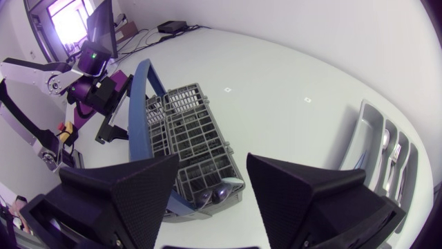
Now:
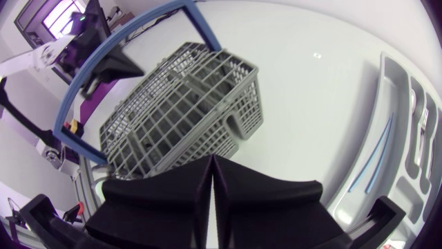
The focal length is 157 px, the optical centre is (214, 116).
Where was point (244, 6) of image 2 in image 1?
[247, 42]
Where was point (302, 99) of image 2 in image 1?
[290, 137]
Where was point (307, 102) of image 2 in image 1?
[295, 140]
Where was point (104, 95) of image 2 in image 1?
hidden
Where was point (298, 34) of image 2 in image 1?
[292, 79]
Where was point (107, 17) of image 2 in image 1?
[113, 23]
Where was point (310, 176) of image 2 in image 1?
hidden
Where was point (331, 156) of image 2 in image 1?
hidden
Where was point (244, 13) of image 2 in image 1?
[246, 50]
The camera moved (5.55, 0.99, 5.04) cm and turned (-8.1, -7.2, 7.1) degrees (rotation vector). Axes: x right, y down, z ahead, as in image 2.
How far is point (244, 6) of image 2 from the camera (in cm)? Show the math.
In image 1: (247, 42)
Lens distortion: too large to triangulate
Depth ≈ 52.4 cm
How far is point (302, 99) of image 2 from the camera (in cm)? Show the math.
In image 1: (290, 137)
Lens distortion: too large to triangulate
Depth ≈ 24.9 cm
